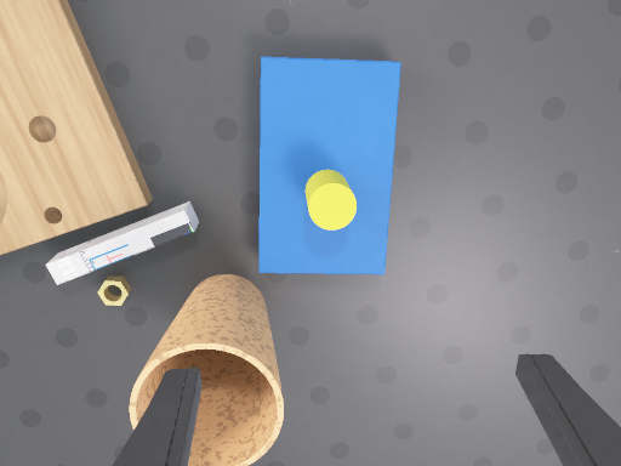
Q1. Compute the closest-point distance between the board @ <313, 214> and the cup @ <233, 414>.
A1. 1.1 centimeters

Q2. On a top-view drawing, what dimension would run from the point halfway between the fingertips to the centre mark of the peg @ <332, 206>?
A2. 0.6 centimeters

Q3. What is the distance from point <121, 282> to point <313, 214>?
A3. 10.9 centimeters

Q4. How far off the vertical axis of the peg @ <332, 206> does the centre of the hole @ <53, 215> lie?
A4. 12.5 centimeters

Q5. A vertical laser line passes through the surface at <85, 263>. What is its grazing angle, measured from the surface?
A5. 90°

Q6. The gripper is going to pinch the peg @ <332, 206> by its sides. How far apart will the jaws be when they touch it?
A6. 2.0 centimeters

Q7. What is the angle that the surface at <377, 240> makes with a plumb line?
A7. 90°

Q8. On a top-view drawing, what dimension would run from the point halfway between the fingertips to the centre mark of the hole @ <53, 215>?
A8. 11.9 centimeters

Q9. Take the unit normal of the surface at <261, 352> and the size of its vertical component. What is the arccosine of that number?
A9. 85°

